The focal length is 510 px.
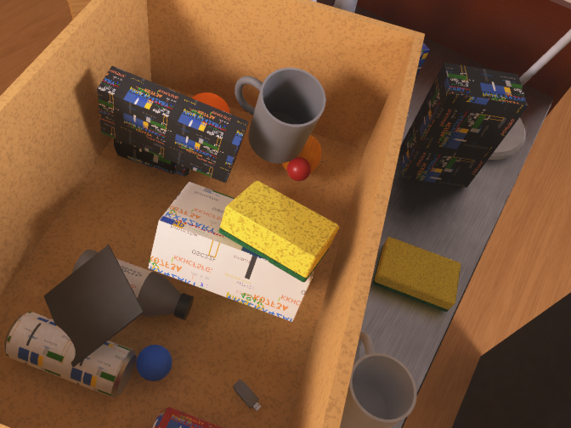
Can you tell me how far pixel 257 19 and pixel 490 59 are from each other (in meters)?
0.536

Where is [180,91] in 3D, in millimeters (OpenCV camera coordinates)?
(-177, -207, 849)

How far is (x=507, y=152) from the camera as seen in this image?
0.872 meters

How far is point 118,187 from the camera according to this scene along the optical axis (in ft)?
2.353

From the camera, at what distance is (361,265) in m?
0.452

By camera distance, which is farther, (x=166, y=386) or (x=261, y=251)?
(x=166, y=386)

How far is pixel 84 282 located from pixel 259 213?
214 millimetres

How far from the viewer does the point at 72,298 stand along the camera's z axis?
21.66 inches

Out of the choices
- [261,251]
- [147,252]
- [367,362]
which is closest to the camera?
[261,251]

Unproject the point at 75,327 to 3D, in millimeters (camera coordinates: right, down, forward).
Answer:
(-227, 123, 536)

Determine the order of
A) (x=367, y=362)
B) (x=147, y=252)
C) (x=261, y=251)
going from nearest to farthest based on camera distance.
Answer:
(x=261, y=251) < (x=367, y=362) < (x=147, y=252)

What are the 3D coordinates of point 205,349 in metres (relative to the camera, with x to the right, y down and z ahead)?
(-0.096, 0.162, 0.605)

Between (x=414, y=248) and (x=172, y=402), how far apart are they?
1.235 ft

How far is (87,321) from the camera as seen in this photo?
53.4 centimetres

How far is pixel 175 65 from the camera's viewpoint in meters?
0.810

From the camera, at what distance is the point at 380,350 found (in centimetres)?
64.7

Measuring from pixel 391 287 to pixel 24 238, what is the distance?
1.558 ft

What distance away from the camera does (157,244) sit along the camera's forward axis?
1.755 feet

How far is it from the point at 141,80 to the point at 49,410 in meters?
0.393

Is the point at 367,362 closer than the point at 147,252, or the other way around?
the point at 367,362

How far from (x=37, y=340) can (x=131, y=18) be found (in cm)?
44.7

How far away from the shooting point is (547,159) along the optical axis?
7.593 feet
